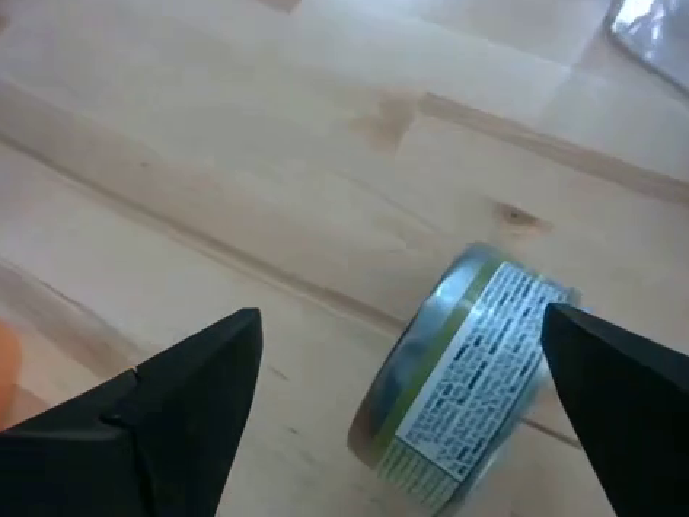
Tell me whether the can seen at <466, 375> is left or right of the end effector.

right

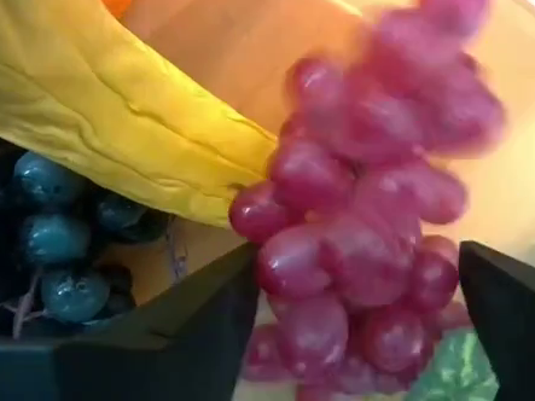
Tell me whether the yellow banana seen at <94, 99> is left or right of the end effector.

left

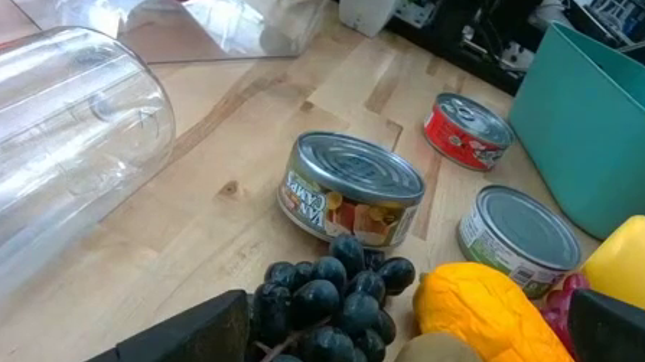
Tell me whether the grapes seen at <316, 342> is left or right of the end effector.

left

